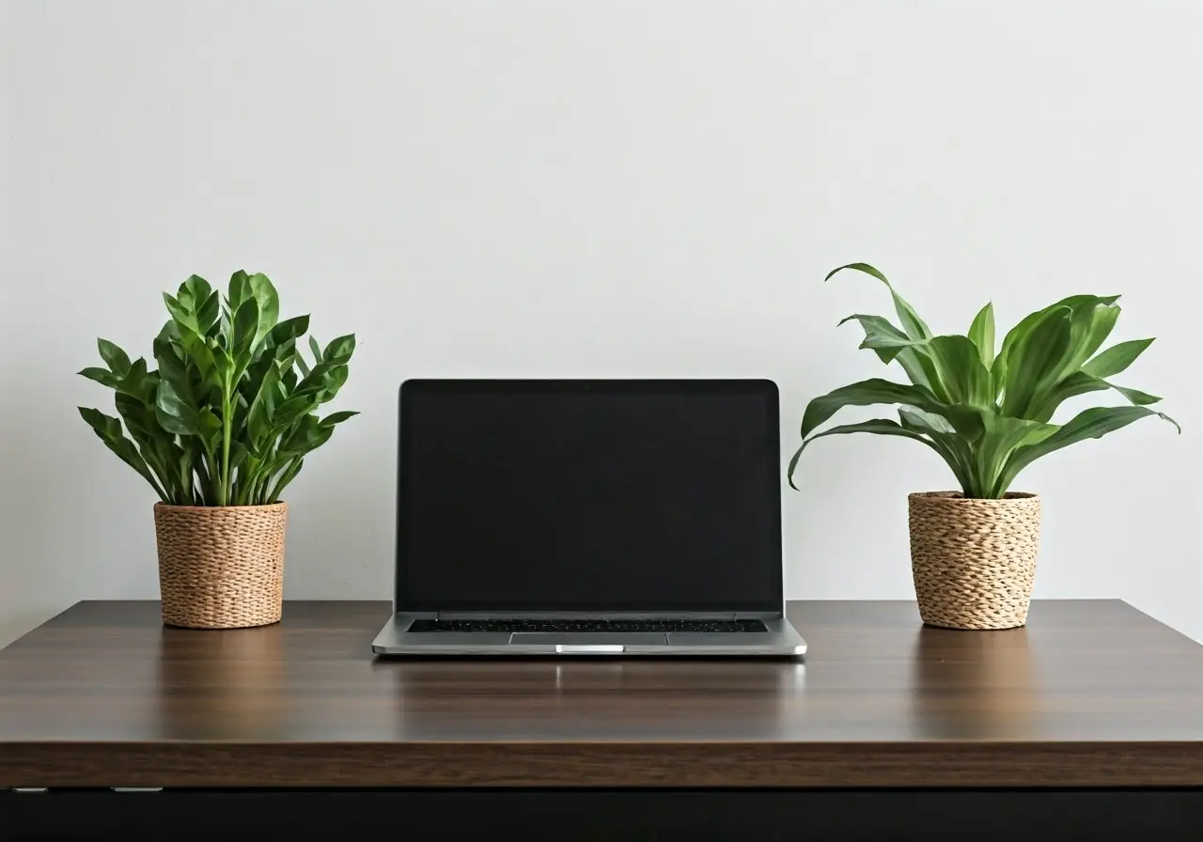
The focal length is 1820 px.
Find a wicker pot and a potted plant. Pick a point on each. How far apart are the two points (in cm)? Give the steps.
Wicker pot: pixel (974, 558), depth ≈ 150.8 cm
Potted plant: pixel (987, 437), depth ≈ 150.0 cm
Offset across the image ≈ 10.1 cm
Depth offset = 150.8 − 150.0 = 0.8 cm
Total distance = √(offset across the image² + depth offset²) = √(10.1² + 0.8²) = 10.1 cm
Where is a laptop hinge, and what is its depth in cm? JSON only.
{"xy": [596, 615], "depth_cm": 152.6}
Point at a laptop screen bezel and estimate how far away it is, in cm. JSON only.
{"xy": [592, 386], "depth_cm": 156.0}
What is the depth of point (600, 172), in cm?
166.8
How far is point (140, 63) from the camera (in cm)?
165.5
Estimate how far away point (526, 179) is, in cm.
166.7
